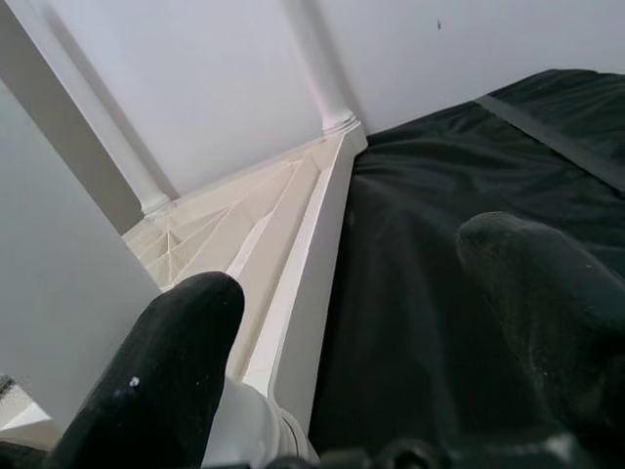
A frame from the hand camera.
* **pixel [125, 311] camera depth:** 0.088 m
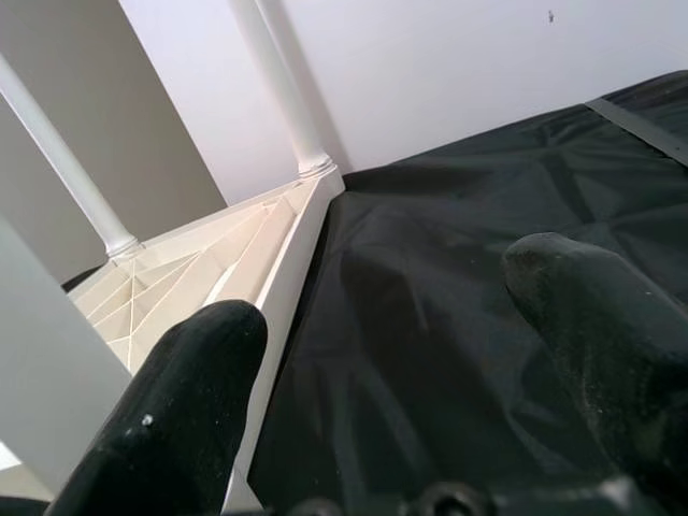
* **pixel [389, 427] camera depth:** 0.218 m
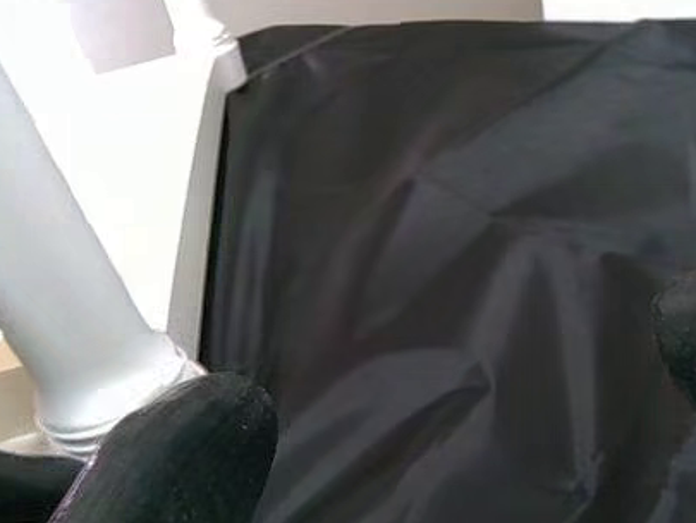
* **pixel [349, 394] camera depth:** 0.282 m
